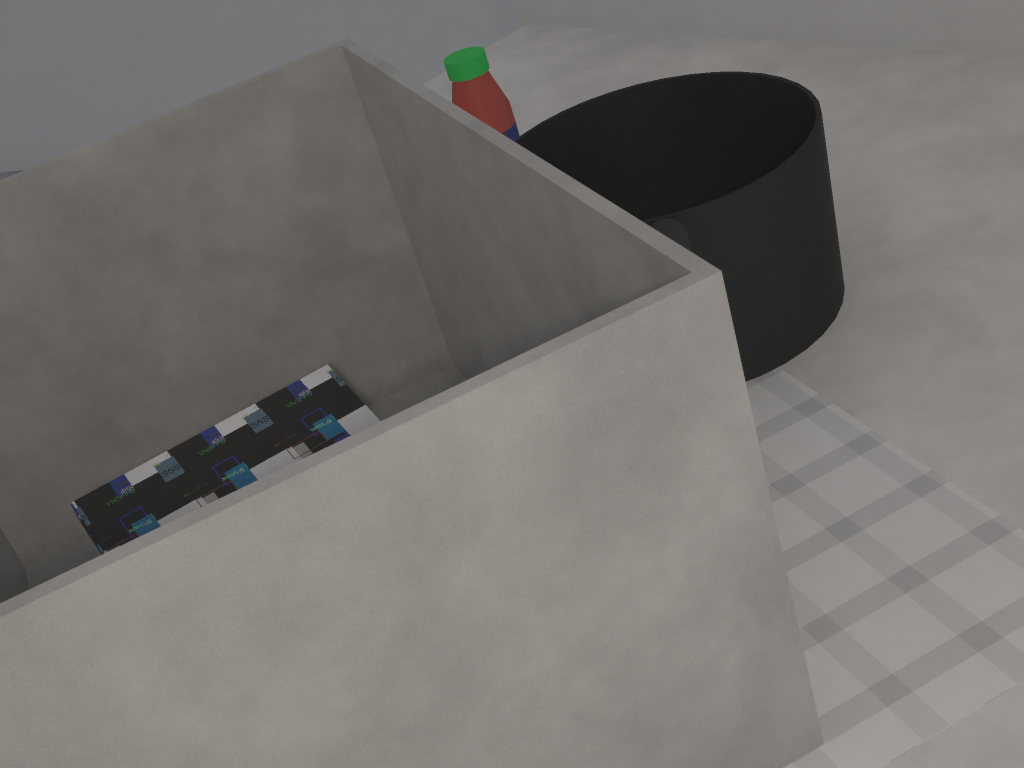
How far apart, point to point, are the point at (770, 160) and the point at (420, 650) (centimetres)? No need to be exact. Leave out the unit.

52

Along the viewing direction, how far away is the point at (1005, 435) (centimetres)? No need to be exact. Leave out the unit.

66

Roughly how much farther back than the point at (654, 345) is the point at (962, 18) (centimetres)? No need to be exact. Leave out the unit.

61

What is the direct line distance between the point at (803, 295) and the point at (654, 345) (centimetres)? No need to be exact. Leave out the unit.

35

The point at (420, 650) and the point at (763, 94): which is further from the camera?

point at (763, 94)

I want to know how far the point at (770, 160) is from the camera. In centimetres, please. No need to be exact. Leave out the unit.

85

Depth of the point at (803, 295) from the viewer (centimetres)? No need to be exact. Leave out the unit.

75

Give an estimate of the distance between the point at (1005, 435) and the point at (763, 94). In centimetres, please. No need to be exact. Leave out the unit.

28

